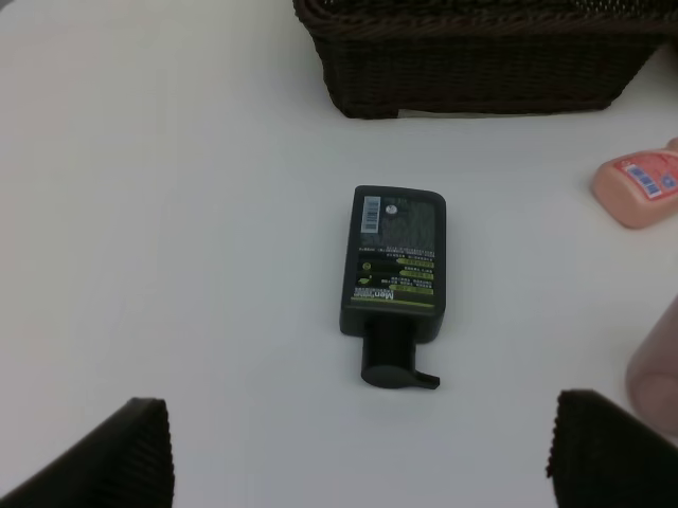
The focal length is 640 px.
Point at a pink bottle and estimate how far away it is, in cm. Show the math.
Position in the image: (639, 186)
Endpoints: (632, 153), (643, 226)
Span in pixels = sqrt((643 - 632)^2 + (226 - 153)^2) = 74 px
Real span: about 5.4 cm
Distance from the camera = focal length * real span / span in pixels = 640 * 5.4 / 74 = 46.7 cm
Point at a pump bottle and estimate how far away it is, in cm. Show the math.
Position in the image: (394, 262)
Endpoints: (343, 283), (445, 292)
Span in pixels = sqrt((445 - 343)^2 + (292 - 283)^2) = 102 px
Real span: about 6.3 cm
Distance from the camera = focal length * real span / span in pixels = 640 * 6.3 / 102 = 39.5 cm
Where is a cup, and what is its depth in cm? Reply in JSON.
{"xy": [656, 365], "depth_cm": 36.0}
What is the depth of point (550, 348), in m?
0.41
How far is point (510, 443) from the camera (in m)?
0.38
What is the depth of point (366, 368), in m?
0.37
